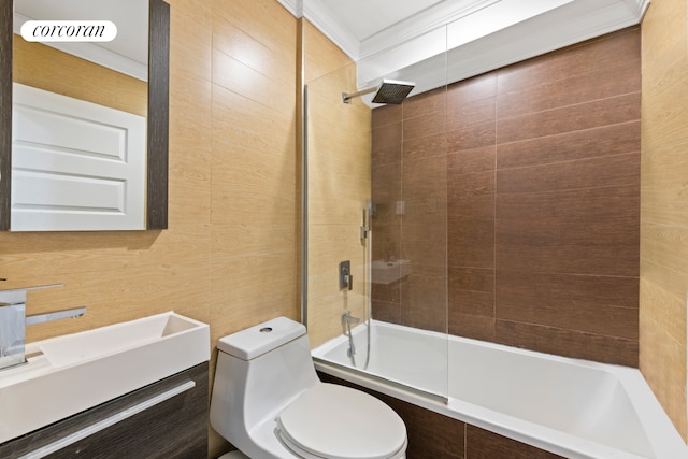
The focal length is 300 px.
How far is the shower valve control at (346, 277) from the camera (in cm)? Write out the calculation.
Edge pixels: (347, 260), (347, 290)
Real size: about 19.1 cm
Size in pixels = 290 - 260 = 30 px
Depth = focal length * real size / size in pixels = 300 * 19.1 / 30 = 191.0 cm
